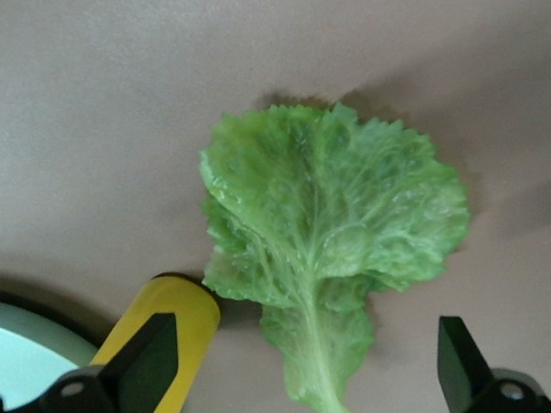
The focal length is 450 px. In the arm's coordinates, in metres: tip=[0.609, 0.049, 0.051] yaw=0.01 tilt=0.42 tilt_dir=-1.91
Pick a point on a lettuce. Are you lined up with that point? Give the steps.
Lettuce: at (331, 208)
Going straight down, the gripper lands at: (326, 267)
Error right in the image ≈ 0.002 m
Error up in the image ≈ 0.026 m
Image right, in the arm's axes = (cos(yaw), sin(yaw)) = (cos(0.01), sin(0.01)) = (1.000, 0.010)
Image up, in the arm's axes = (-sin(yaw), cos(yaw)) = (-0.010, 1.000)
Move = error right × image right + error up × image up = 0.002 × (1.000, 0.010) + 0.026 × (-0.010, 1.000) = (0.002, 0.026) m
Goal = tip + move = (0.609, 0.049) + (0.002, 0.026) = (0.611, 0.075) m
Distance to move = √(0.002² + 0.026²) = 0.026 m
Lined up (within 0.02 m)? 0.026 ≥ 0.02, so no
